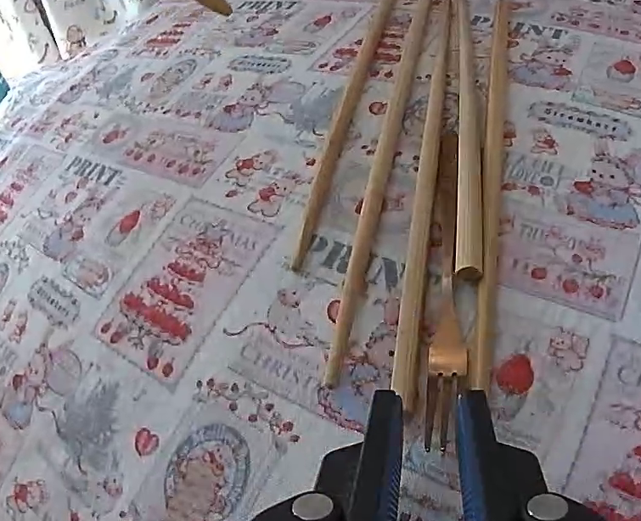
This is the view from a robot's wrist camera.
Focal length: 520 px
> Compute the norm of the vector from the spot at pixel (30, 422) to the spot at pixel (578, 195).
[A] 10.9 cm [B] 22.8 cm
[B] 22.8 cm
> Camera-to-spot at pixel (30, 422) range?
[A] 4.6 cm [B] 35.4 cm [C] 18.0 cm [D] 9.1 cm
[C] 18.0 cm
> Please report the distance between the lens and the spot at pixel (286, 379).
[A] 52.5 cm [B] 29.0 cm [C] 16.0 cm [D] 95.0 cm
[C] 16.0 cm
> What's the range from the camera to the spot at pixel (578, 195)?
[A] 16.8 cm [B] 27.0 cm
[A] 16.8 cm
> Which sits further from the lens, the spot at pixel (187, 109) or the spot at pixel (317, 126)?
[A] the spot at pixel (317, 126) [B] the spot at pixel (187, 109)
[B] the spot at pixel (187, 109)
